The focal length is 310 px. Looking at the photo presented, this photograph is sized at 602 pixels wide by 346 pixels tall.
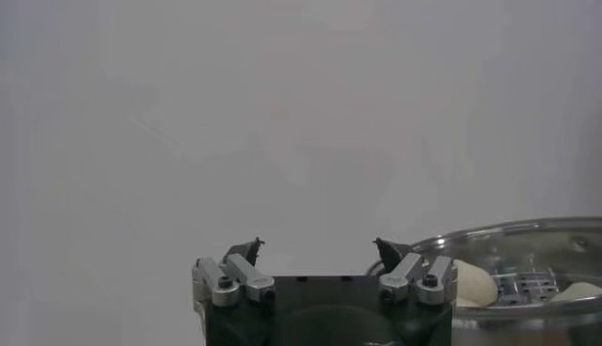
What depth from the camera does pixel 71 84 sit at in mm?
560

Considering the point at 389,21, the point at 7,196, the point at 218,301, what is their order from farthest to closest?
the point at 389,21
the point at 7,196
the point at 218,301

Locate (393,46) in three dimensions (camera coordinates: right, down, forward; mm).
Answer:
(200, -281, 678)

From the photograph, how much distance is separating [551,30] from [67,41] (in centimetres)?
107.5

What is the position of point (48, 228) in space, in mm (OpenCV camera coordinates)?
(-453, 97, 546)

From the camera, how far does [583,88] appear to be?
76.9 cm

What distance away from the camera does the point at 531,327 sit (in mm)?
203

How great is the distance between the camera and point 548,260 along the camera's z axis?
0.40 m

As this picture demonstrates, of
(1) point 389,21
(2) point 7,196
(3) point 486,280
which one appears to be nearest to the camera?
(3) point 486,280

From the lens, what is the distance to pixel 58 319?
543mm

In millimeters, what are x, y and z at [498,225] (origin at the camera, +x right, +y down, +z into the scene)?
(276, 72, 434)

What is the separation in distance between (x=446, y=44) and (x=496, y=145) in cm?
25.9

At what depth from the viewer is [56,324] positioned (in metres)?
0.54

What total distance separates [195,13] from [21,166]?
421 mm

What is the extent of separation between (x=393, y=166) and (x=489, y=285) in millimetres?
322

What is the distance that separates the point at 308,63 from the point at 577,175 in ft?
2.31

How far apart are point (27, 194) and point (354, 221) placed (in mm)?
604

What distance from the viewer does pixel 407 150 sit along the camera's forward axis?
672mm

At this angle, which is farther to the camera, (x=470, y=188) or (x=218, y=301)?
(x=470, y=188)

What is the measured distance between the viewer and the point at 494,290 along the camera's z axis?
15.06 inches

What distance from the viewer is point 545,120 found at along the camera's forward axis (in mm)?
744

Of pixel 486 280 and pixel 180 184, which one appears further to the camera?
pixel 180 184

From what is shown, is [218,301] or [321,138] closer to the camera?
[218,301]
